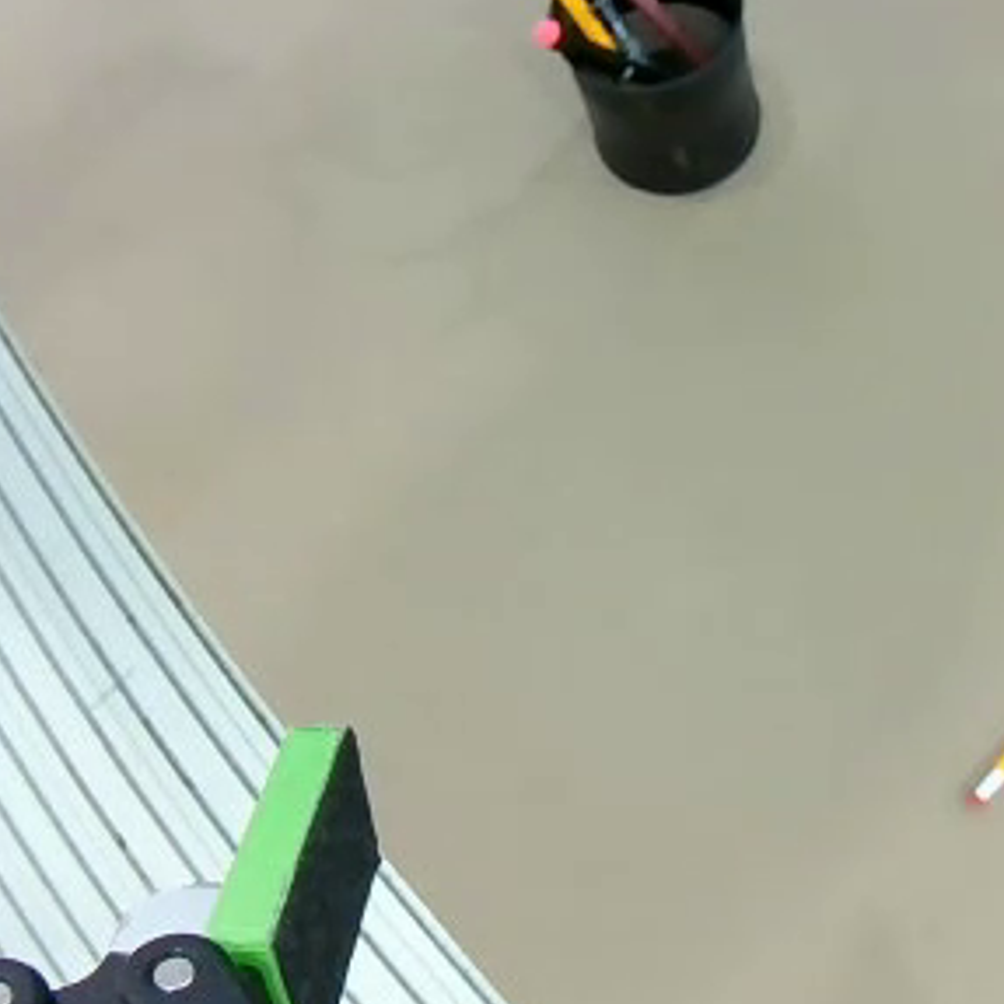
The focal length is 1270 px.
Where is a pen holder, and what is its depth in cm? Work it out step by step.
Position in the image: (673, 120)
Edges: (577, 77), (742, 47)
Apparent size = √((742 - 577)² + (77 - 47)²) = 168 px
Actual size ≈ 6.9 cm
Distance from the camera = focal length · actual size / apparent size = 1270 · 6.9 / 168 = 52.2 cm
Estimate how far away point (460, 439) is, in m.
0.57
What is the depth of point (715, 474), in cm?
55.3
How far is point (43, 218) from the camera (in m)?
0.64
